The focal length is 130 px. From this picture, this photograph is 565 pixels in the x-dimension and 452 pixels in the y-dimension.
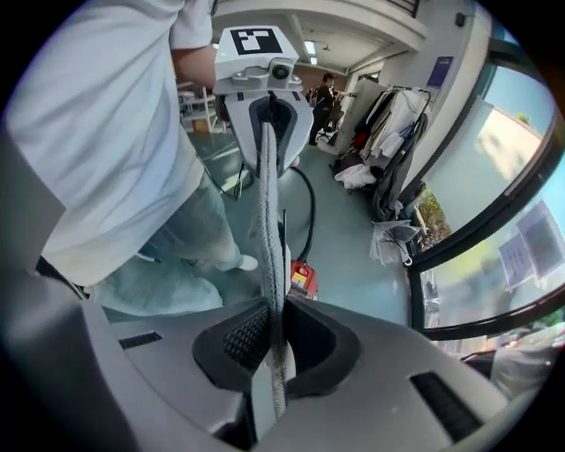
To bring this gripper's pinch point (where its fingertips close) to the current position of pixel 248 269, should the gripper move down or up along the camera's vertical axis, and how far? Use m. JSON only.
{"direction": "down", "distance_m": 0.334}

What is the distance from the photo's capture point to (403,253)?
1.411m

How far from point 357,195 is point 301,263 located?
1.729m

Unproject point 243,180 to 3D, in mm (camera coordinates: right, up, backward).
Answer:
(-508, 593, -1629)

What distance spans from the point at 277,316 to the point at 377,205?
76.57 inches

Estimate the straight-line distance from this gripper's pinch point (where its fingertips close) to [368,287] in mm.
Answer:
1510

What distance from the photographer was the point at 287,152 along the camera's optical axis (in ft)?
0.419

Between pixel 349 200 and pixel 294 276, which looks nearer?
pixel 294 276

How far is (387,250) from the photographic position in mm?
1417

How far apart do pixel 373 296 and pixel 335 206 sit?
3.834 ft

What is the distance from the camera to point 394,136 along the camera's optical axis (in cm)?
107.9

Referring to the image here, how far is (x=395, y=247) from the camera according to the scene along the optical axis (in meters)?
1.454

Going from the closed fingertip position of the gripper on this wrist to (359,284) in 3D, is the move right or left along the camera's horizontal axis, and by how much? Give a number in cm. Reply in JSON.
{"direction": "right", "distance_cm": 79.1}

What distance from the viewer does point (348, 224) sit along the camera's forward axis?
1554 millimetres

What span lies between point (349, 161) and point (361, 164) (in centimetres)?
20.7

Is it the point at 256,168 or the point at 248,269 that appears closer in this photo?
the point at 256,168

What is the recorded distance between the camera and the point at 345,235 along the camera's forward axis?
4.810 ft

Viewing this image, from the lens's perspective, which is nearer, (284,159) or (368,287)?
(284,159)

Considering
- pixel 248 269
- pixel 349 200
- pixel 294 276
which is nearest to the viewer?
pixel 294 276

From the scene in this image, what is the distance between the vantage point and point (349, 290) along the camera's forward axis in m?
1.140

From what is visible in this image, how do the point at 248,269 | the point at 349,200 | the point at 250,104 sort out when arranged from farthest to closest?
the point at 349,200 > the point at 248,269 > the point at 250,104

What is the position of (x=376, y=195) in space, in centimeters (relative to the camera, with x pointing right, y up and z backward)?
(122.3, 40.3, -150.1)

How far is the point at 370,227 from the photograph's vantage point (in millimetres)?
1579

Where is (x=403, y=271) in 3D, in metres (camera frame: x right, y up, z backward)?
(1.522, -0.570, -1.294)

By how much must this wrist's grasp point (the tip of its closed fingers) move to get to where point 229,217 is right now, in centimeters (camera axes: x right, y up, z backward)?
(-55.9, 14.6, -124.2)

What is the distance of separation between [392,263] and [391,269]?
8.8 cm

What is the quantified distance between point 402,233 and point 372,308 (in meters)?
0.960
